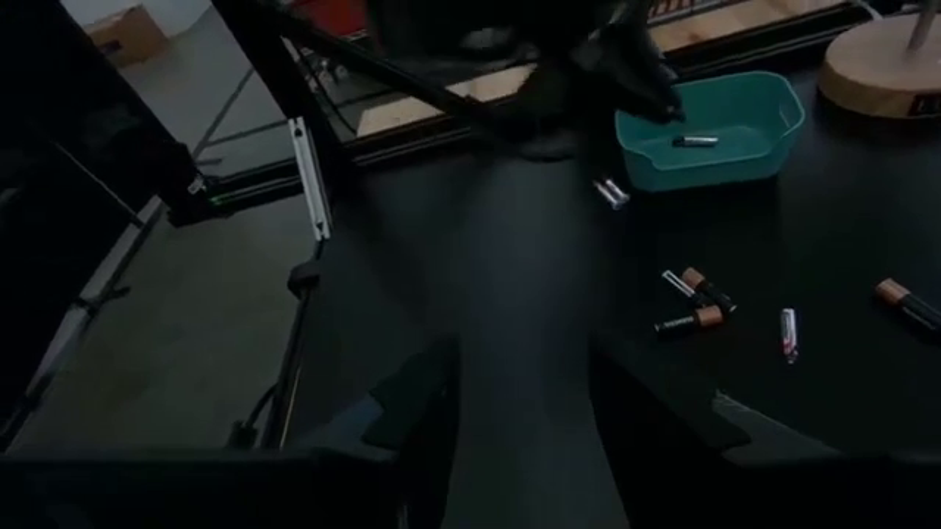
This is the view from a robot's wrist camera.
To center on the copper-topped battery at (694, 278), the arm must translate right.
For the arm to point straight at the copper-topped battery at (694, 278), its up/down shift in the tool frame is 0.090 meters down.
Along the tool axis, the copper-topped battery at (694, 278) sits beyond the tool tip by 0.266 meters.
